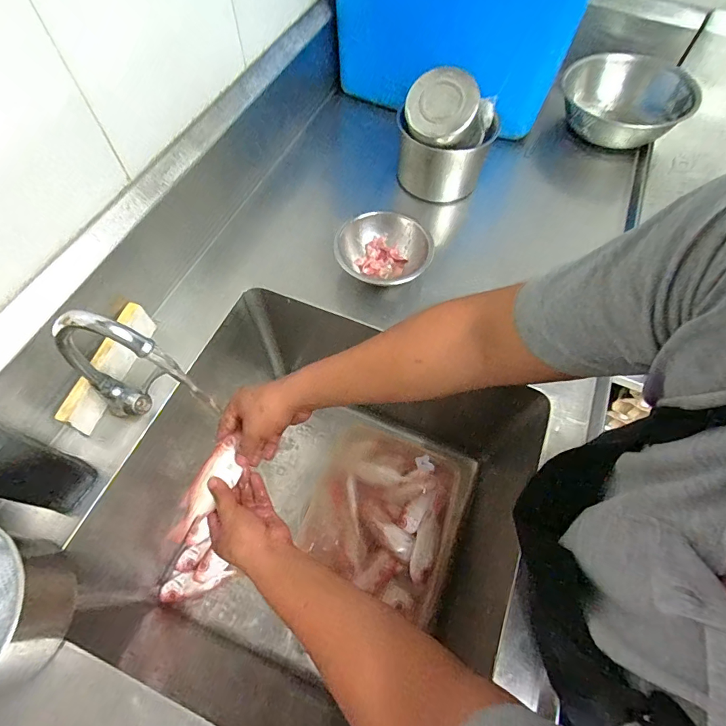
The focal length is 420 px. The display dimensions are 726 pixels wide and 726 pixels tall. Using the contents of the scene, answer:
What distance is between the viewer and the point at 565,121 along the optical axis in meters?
0.839

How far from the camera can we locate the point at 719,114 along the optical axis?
1.006 meters

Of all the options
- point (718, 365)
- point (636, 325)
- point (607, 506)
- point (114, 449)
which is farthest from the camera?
point (114, 449)

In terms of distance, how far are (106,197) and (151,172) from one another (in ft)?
0.247

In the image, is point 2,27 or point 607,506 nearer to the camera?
point 607,506

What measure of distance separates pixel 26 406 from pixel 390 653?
0.502m

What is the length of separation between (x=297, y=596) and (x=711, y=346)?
0.395 m

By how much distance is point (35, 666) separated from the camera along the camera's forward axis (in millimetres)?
439

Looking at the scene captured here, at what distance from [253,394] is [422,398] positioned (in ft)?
0.653

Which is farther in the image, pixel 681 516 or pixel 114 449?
pixel 114 449

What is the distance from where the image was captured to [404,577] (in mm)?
728

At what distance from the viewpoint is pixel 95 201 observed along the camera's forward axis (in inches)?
20.73

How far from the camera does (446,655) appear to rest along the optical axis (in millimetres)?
354

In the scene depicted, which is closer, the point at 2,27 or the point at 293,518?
the point at 2,27

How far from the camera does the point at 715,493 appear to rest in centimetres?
21.9

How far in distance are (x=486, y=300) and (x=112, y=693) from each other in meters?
0.561

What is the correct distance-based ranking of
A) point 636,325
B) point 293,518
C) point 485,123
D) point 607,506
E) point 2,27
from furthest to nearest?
point 293,518
point 485,123
point 2,27
point 607,506
point 636,325

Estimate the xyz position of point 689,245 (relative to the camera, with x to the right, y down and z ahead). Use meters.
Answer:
(0.181, -0.065, 0.232)

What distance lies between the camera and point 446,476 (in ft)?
2.668

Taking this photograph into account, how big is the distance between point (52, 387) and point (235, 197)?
43.0 cm

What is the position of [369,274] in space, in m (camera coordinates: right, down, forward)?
(0.010, -0.148, 0.704)

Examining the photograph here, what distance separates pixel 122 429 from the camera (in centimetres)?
58.9

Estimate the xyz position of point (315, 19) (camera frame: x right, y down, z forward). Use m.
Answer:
(-0.090, -0.653, 0.796)
